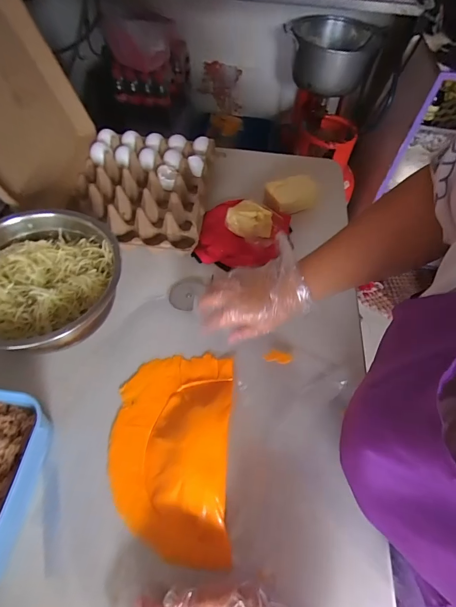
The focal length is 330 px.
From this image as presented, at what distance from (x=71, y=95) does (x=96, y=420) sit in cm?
59.6

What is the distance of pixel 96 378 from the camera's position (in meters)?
0.46

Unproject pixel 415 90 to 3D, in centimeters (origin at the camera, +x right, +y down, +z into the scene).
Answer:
(57.2, -65.1, 101.8)

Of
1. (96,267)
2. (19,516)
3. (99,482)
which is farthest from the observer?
(96,267)

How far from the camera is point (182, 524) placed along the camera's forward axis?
14.84 inches

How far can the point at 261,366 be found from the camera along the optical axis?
18.61 inches

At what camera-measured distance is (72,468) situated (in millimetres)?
404

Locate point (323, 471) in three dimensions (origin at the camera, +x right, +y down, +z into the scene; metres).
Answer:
(0.117, 0.207, 0.412)

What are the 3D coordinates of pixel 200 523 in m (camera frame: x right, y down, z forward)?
(-0.031, 0.251, 0.381)

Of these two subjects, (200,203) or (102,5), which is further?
(102,5)

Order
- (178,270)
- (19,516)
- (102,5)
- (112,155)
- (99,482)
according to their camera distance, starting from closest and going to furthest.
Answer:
1. (19,516)
2. (99,482)
3. (178,270)
4. (112,155)
5. (102,5)

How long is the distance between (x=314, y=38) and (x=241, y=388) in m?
1.51

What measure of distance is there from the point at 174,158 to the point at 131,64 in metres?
0.90

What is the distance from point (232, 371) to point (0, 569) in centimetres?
31.6

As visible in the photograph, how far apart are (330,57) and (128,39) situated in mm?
677

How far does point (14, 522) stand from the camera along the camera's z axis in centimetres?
35.1

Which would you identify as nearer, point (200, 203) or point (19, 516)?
point (19, 516)

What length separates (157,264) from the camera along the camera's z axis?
0.55 metres

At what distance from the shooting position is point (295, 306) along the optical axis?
0.40 m

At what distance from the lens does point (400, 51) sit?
112.8 cm

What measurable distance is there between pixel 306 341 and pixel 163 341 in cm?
21.1

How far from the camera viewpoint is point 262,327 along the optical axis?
419 millimetres

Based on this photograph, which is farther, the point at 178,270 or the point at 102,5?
the point at 102,5
